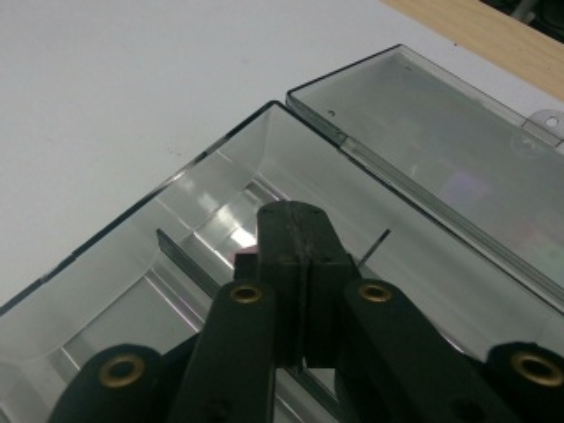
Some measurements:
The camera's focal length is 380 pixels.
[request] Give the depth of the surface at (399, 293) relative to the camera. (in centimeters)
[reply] 7.3
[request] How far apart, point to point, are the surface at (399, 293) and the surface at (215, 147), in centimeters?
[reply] 8.0
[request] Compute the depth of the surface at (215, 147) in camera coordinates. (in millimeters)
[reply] 128
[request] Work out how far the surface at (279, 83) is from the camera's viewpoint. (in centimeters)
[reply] 20.9
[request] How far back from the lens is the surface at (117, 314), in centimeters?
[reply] 13.7
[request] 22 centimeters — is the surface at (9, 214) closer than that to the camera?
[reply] yes
